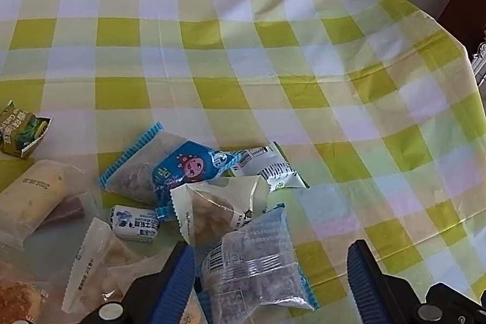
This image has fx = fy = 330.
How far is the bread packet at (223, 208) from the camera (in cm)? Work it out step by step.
Real span ≈ 6.0 cm
Edge pixels: (177, 218), (266, 200)
Span in pixels = √((266 − 177)² + (218 − 200)²) = 91 px
Depth = focal length × real span / span in pixels = 330 × 6.0 / 91 = 21.8 cm
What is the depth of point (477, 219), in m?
0.374
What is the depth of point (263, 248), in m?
0.202
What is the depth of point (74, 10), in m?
0.335
